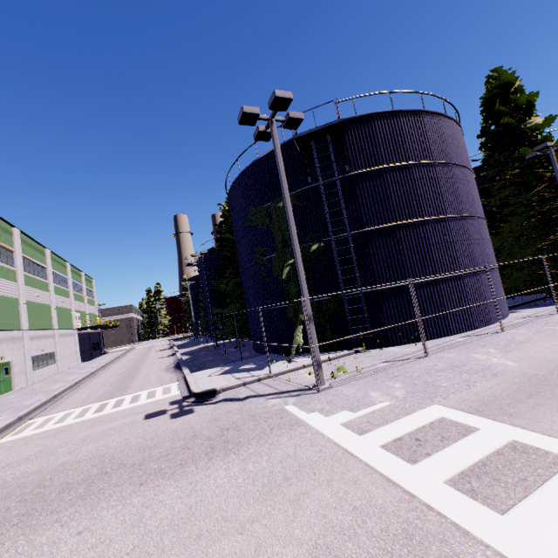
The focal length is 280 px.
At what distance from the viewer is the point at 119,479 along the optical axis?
20.1 feet

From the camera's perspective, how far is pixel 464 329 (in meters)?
14.1

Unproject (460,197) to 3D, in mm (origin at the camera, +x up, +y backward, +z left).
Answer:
(4554, -15586, -10155)

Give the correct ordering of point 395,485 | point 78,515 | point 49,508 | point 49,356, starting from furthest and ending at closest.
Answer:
point 49,356
point 49,508
point 78,515
point 395,485

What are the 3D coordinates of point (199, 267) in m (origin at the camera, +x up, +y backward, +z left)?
(1.66, -39.38, 11.26)

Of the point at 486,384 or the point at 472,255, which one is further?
the point at 472,255

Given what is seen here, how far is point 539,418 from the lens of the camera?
5.52m

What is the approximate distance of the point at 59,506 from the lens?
218 inches

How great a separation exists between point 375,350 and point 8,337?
2934 cm

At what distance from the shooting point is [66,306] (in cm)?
3897

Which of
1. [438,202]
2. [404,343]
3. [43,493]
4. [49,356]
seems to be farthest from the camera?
[49,356]

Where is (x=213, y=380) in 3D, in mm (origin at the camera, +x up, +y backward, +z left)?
(-4741, -13023, 3073)

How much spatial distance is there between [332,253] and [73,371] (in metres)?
33.1

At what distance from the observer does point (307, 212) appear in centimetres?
1549

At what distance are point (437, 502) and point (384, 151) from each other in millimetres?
15059

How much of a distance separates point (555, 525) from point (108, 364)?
1507 inches

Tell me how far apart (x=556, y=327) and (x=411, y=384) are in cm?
918

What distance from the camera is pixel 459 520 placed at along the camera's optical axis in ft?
11.7

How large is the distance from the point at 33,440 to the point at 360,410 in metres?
11.4

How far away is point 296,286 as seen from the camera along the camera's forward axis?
1570cm

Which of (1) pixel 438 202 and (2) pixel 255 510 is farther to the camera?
(1) pixel 438 202

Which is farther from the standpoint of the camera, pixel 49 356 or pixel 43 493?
pixel 49 356

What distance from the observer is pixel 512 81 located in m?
21.1
